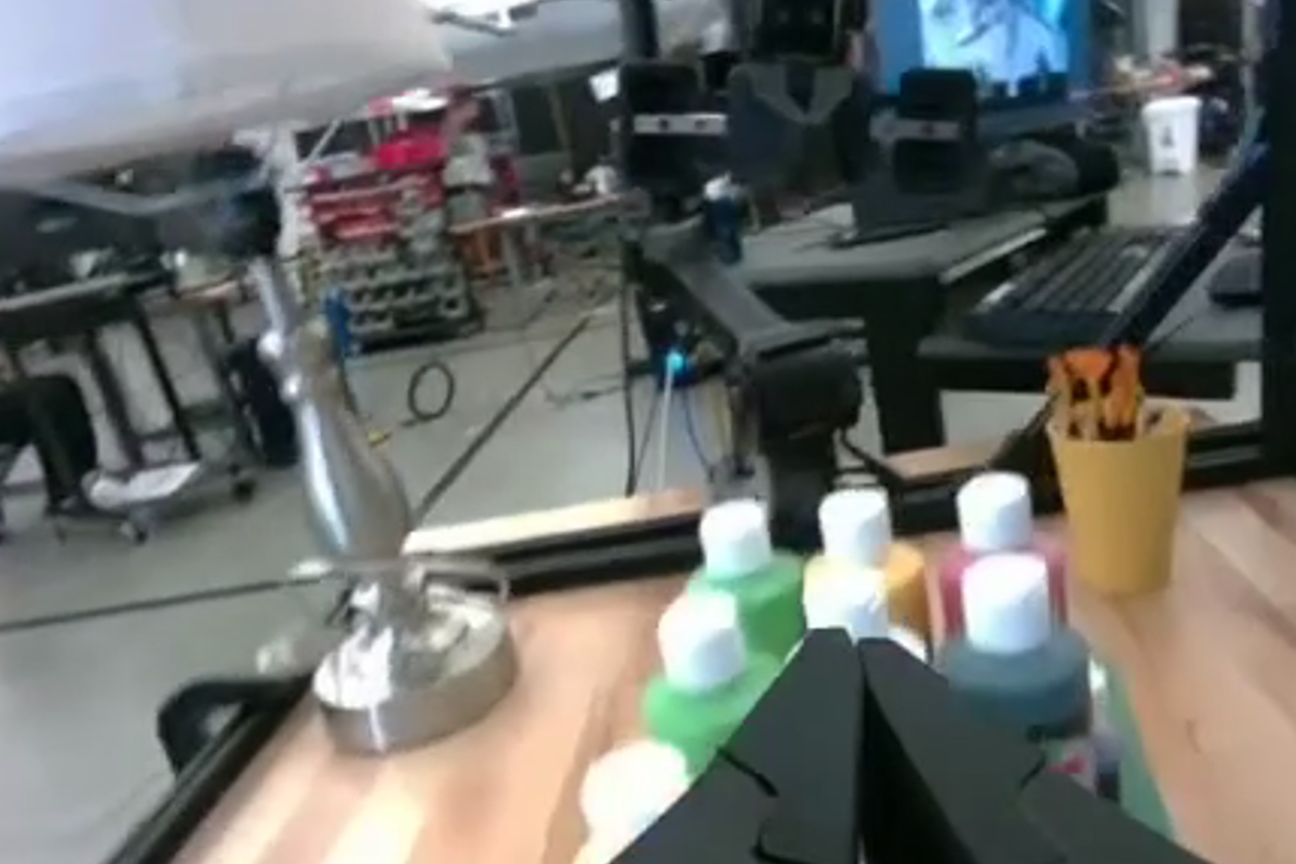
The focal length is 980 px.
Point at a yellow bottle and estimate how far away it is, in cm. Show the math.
Position in the image: (859, 545)
Edge pixels: (808, 566), (925, 566)
Span in pixels = 925 - 808 = 117 px
Actual span: about 4.8 cm
Depth = focal length * actual span / span in pixels = 980 * 4.8 / 117 = 40.2 cm
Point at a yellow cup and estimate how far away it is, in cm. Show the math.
Position in the image: (1122, 478)
Edge pixels: (1064, 507), (1179, 497)
Span in pixels = sqrt((1179 - 1064)^2 + (507 - 497)^2) = 115 px
Actual span: about 6.6 cm
Depth = focal length * actual span / span in pixels = 980 * 6.6 / 115 = 56.2 cm
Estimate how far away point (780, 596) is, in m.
0.394
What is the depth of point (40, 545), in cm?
391.5
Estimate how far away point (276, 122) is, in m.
0.492
